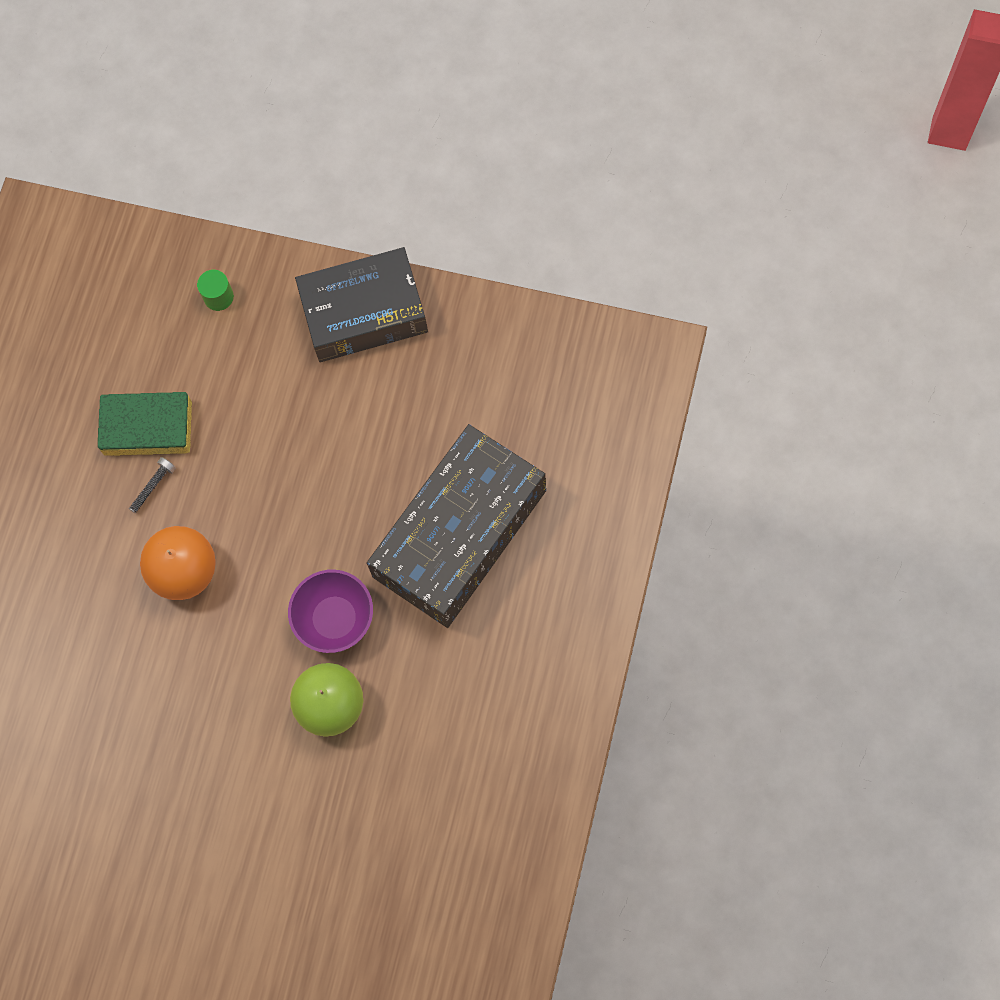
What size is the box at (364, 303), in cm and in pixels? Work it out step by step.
Real size ≈ 11.7 cm
Edge pixels: (307, 319), (416, 289)
Apparent size = √((416 - 307)² + (319 - 289)²) = 113 px
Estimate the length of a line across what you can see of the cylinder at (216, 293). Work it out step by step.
Real size ≈ 4.2 cm
Edge pixels: (206, 271), (224, 308)
Apparent size = √((224 - 206)² + (308 - 271)²) = 41 px
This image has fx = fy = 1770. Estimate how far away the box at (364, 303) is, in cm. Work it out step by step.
Depth = focal length · real size / apparent size = 1770 · 11.7 / 113 = 183.3 cm
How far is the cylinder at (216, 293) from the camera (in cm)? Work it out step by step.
Depth = focal length · real size / apparent size = 1770 · 4.2 / 41 = 181.3 cm
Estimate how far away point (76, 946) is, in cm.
169.5
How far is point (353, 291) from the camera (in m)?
1.84
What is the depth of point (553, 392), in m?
1.84
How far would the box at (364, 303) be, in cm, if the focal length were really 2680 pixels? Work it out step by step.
Depth = focal length · real size / apparent size = 2680 · 11.7 / 113 = 277.5 cm
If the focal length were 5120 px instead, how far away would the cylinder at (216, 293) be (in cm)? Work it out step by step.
Depth = focal length · real size / apparent size = 5120 · 4.2 / 41 = 524.5 cm
